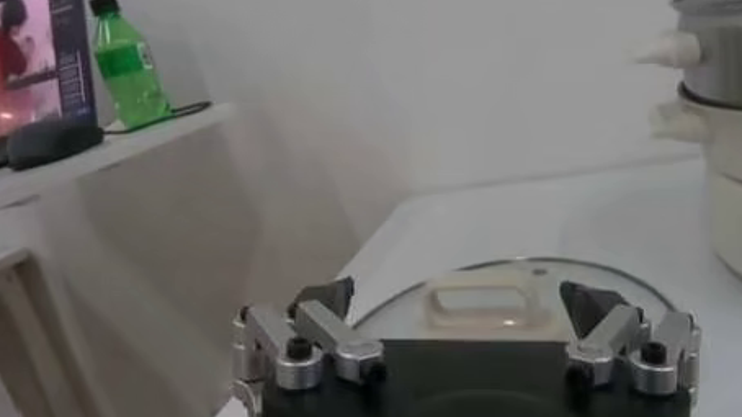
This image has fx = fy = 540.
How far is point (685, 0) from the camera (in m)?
0.417
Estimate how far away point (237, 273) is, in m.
1.035
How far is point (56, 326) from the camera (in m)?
1.284
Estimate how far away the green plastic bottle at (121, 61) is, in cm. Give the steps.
Real size: about 6.1 cm
Endpoints: (100, 70), (147, 51)
Apparent size = sqrt((147 - 100)^2 + (70 - 51)^2) = 51 px
Distance from the camera = focal length * real size / apparent size = 540 * 6.1 / 51 = 64.6 cm
